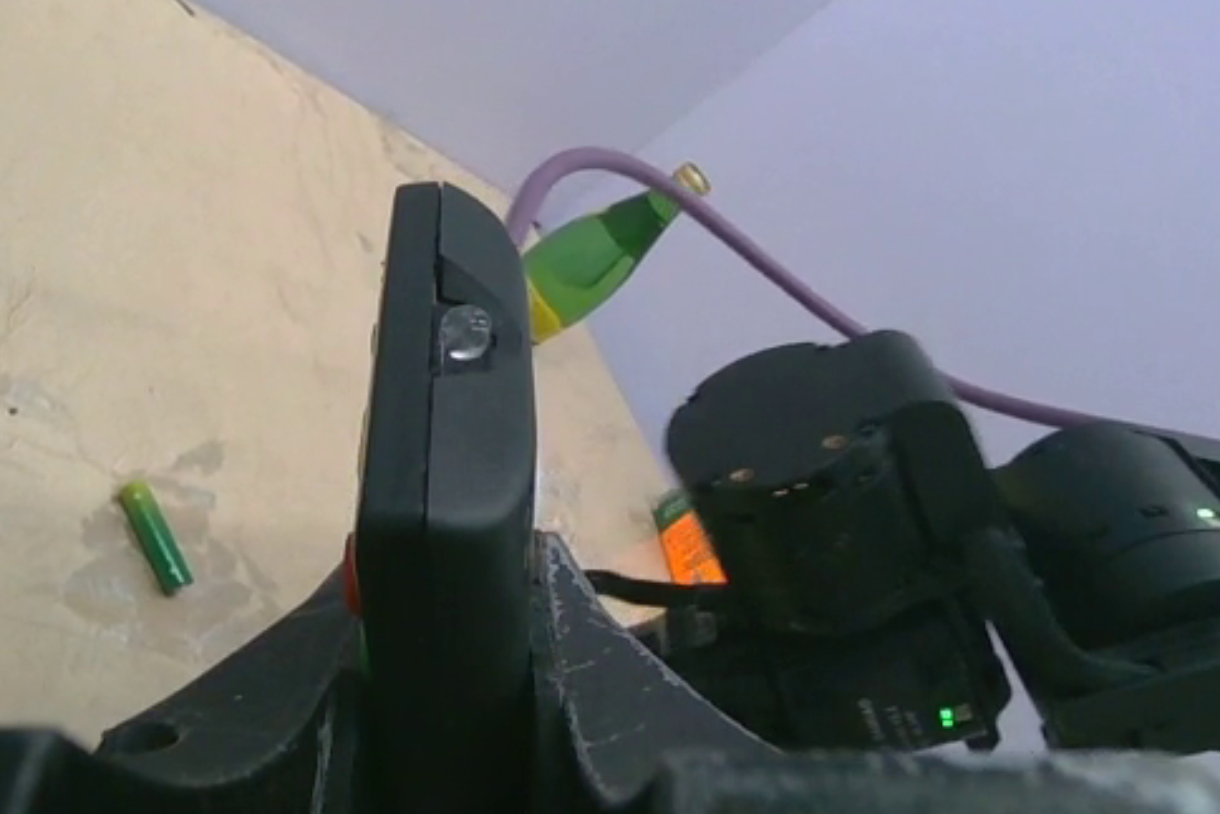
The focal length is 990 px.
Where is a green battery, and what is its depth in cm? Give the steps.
Location: (147, 525)
Edge pixels: (128, 485), (180, 589)
Span in the image = √((180 - 128)² + (589 - 485)²) = 116 px
Physical span ≈ 4.3 cm
Depth = focal length · physical span / span in the image = 990 · 4.3 / 116 = 36.7 cm
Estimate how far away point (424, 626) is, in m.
0.075
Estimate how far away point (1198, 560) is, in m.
0.230
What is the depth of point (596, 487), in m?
0.737
